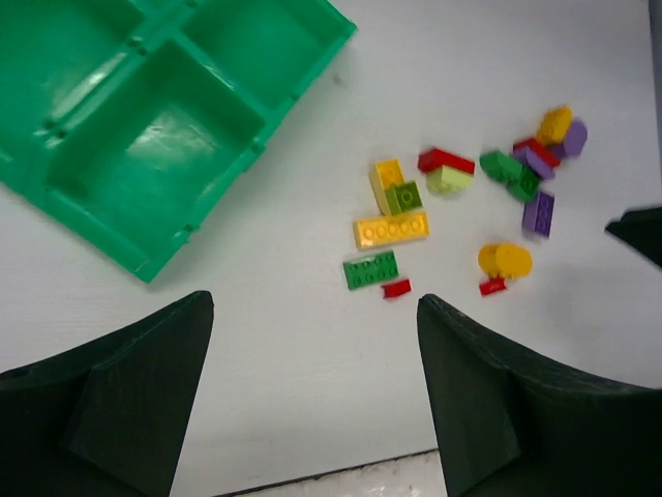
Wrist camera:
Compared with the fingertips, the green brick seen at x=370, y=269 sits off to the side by 54 millimetres right.
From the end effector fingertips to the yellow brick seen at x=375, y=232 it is 318 millimetres.
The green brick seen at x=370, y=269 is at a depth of 455 millimetres.
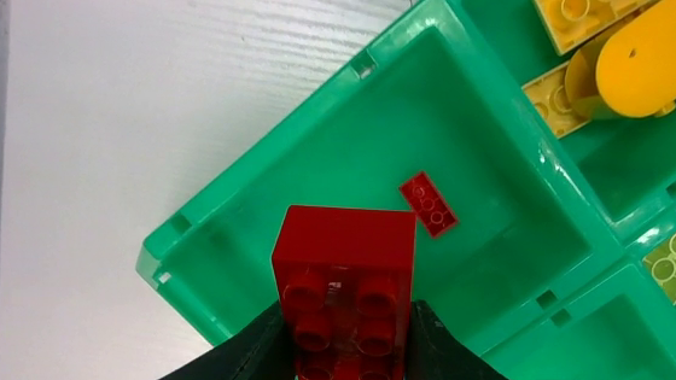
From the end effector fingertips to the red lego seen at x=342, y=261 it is 45 millimetres.
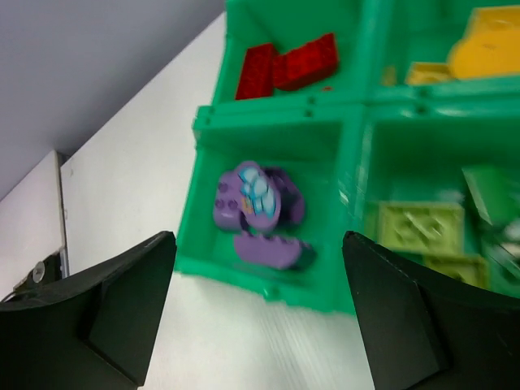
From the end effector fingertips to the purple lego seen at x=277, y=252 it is 92 millimetres.
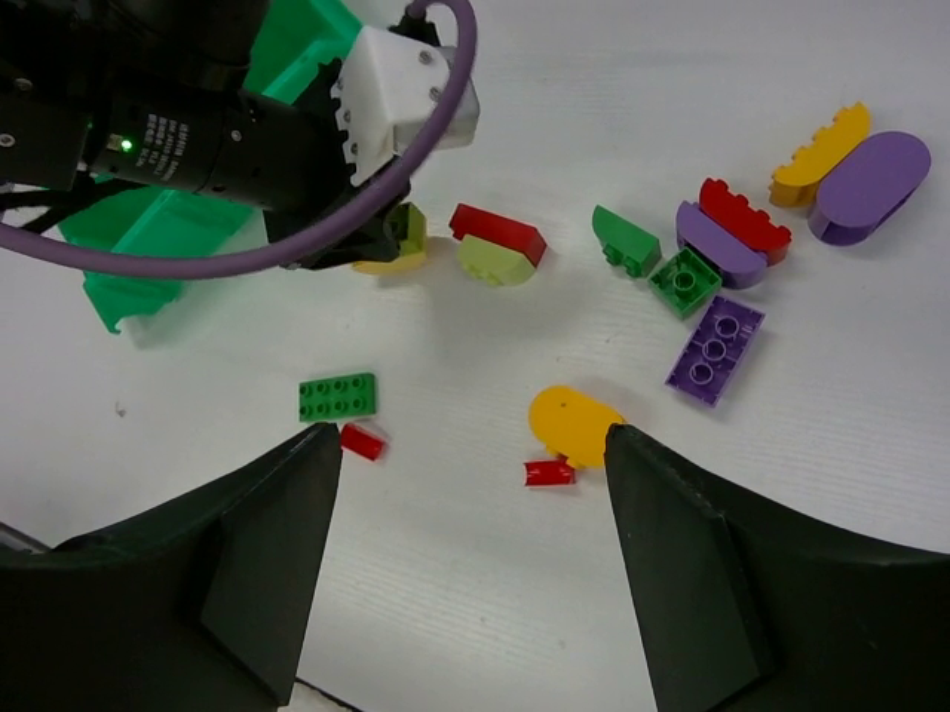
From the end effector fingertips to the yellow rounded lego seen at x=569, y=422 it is 220 millimetres.
